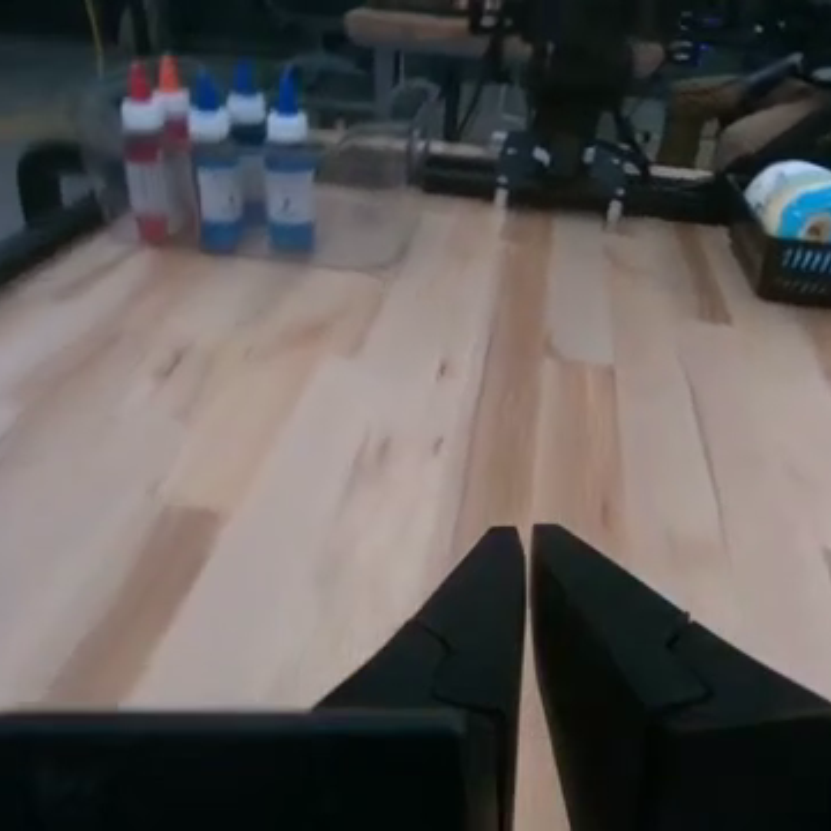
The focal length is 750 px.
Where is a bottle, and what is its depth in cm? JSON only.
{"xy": [215, 151], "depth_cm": 52.8}
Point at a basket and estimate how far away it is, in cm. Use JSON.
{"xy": [825, 275], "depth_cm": 54.7}
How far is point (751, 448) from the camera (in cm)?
40.4
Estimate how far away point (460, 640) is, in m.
0.069
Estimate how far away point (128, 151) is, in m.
0.541
